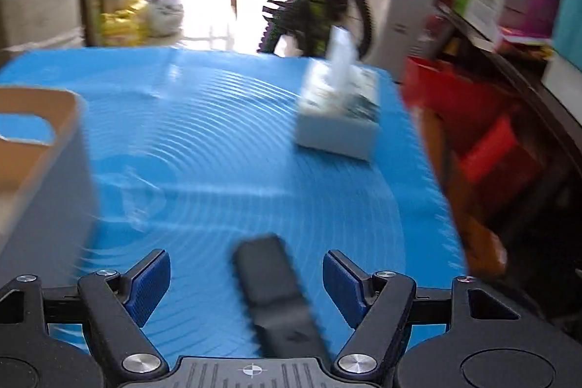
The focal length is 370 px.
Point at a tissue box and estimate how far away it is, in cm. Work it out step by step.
Pixel: (342, 124)
Opposite edges: (299, 99), (379, 116)
Size in pixels = √((379 - 299)² + (116 - 99)²) = 82 px
Real size ≈ 8.9 cm
Depth = focal length · real size / size in pixels = 370 · 8.9 / 82 = 40.2 cm
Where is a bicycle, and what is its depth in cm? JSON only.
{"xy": [328, 0], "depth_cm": 92.9}
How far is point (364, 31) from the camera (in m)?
1.34
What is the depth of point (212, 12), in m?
2.04
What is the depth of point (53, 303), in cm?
8.0
